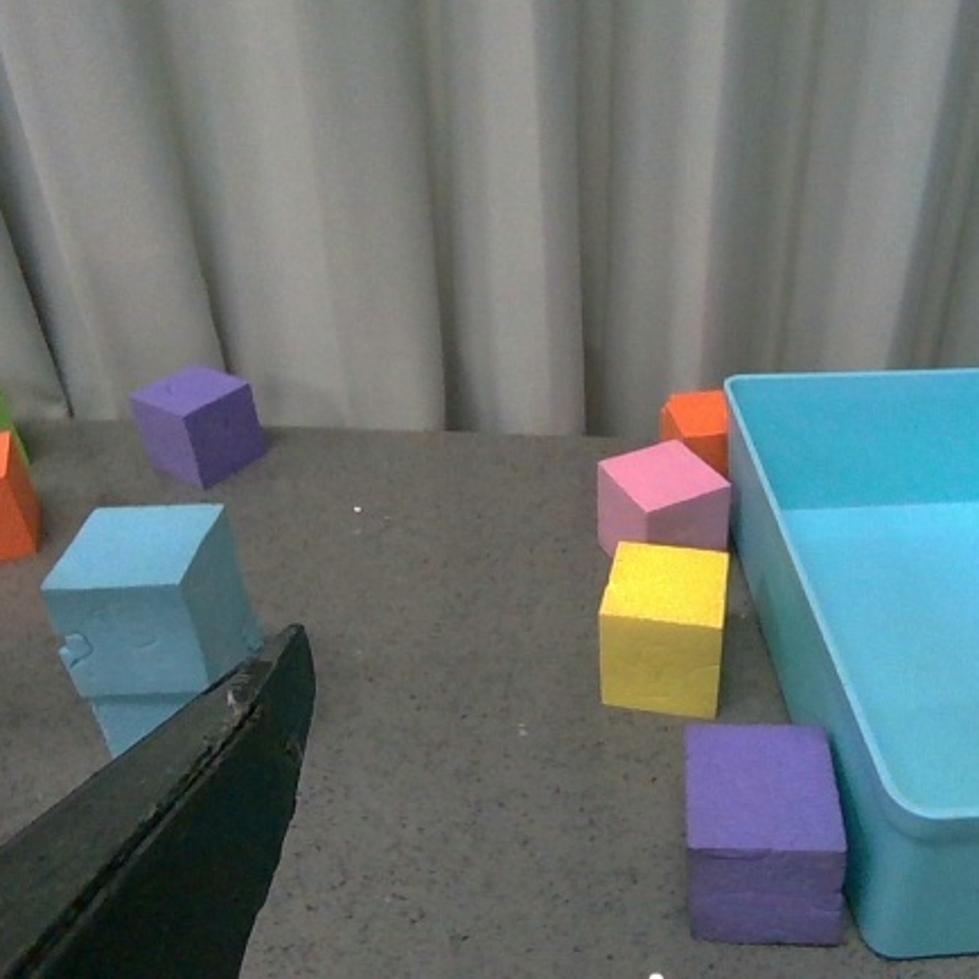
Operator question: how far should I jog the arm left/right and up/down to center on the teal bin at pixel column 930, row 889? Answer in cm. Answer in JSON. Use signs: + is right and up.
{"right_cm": 11.2, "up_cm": -22.4}
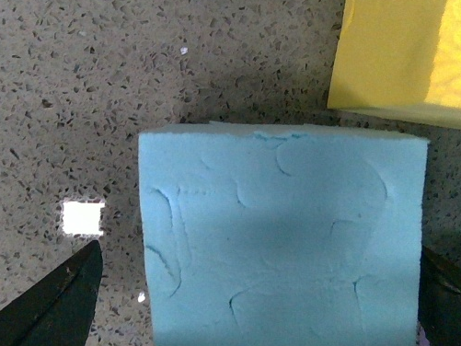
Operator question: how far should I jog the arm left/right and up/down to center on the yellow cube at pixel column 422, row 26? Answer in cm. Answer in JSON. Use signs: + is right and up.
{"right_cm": 3.4, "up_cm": 5.8}
